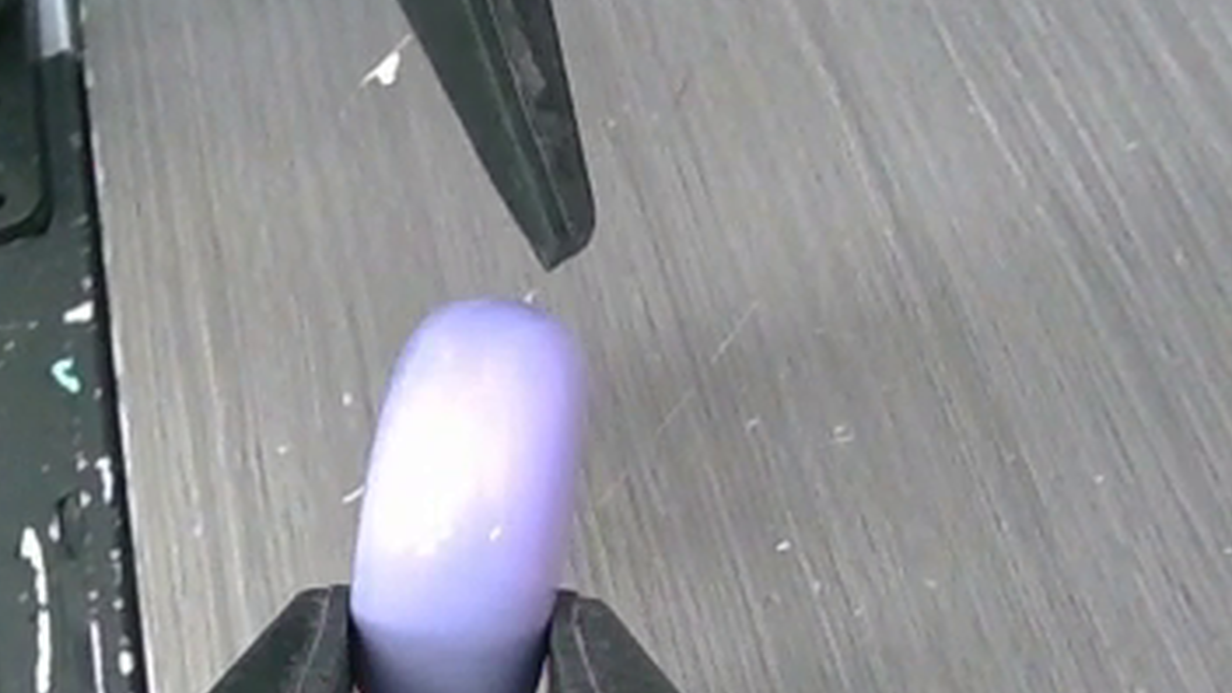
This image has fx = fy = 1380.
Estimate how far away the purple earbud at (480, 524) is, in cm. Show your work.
Actual size ≈ 2.0 cm
Edge pixels: (362, 504), (565, 540)
Apparent size = √((565 - 362)² + (540 - 504)²) = 206 px
Depth = focal length × actual size / apparent size = 1380 × 2.0 / 206 = 13.4 cm
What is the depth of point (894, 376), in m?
0.357
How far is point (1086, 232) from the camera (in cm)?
36.0
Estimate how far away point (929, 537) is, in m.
0.340
